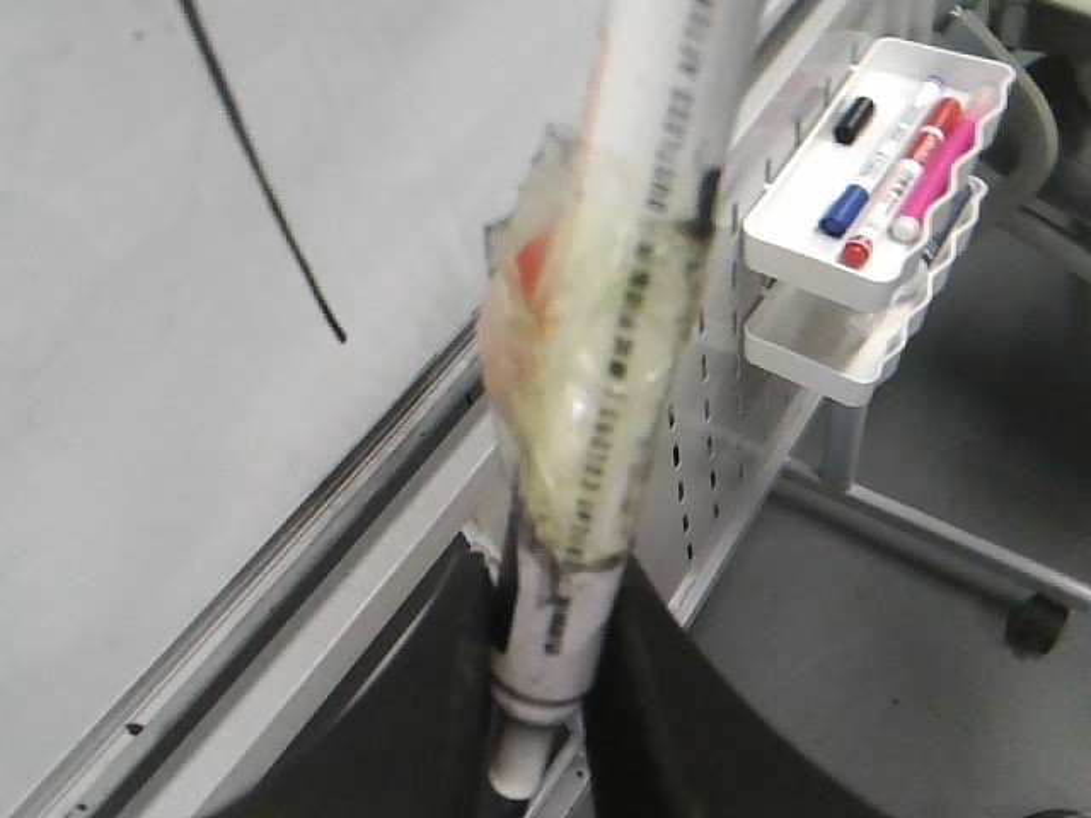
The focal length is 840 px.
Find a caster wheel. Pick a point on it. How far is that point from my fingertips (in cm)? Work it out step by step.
Where the fingertips would meet: at (543, 614), depth ≈ 11.6 cm
Caster wheel: at (1030, 624), depth ≈ 96.8 cm
Ahead = object depth - fingertip depth = 96.8 - 11.6 = 85.2 cm
Right of the fingertips ≈ 55.2 cm
Down from the fingertips ≈ 25.2 cm
Total distance = sqrt(ahead^2 + right^2 + down^2) = sqrt(85.2^2 + 55.2^2 + 25.2^2) = 104.6 cm
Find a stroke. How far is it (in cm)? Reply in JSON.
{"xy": [263, 179], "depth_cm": 18.7}
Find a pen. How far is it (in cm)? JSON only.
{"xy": [929, 144], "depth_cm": 49.6}
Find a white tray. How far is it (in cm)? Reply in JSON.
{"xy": [771, 234], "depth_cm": 46.7}
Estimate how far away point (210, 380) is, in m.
0.20
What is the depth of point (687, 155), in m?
0.07
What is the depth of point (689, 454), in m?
0.54
